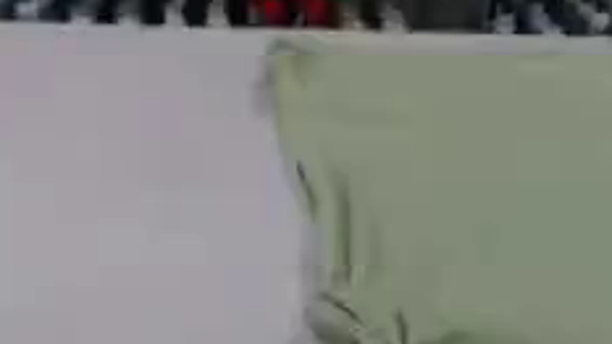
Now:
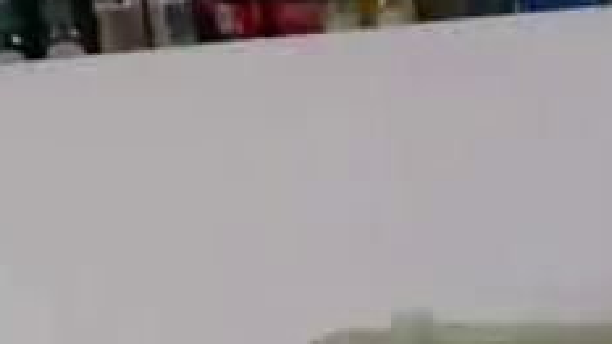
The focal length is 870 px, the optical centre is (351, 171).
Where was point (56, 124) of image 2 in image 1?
[169, 52]
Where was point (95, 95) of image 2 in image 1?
[191, 43]
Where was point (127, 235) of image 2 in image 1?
[209, 94]
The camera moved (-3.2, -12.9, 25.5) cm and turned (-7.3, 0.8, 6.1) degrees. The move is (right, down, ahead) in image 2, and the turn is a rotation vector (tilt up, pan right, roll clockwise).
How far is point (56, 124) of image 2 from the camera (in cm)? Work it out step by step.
Same point in image 1: (169, 52)
Lens distortion: small
Without the rotation = (169, 52) rotated by (7.3, -0.8, -6.1) degrees = (134, -42)
Disparity in y = -42 - 124 = -166 px
Pixels from centre = -42 - 171 = -213 px
Depth = (focal length * move down - pixels from centre * move ahead) / disparity = (870 * (-12.9) - (-213) * 25.5) / (-166) = (-11223 - (-5431.5)) / (-166) = -5791.5 / (-166) = 34.9 cm
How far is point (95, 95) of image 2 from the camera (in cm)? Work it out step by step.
Same point in image 1: (191, 43)
Lens distortion: small
Without the rotation = (191, 43) rotated by (7.3, -0.8, -6.1) degrees = (155, -54)
Disparity in y = -54 - 95 = -149 px
Pixels from centre = -54 - 171 = -225 px
Depth = (focal length * move down - pixels from centre * move ahead) / disparity = (870 * (-12.9) - (-225) * 25.5) / (-149) = (-11223 - (-5737.5)) / (-149) = -5485.5 / (-149) = 36.8 cm
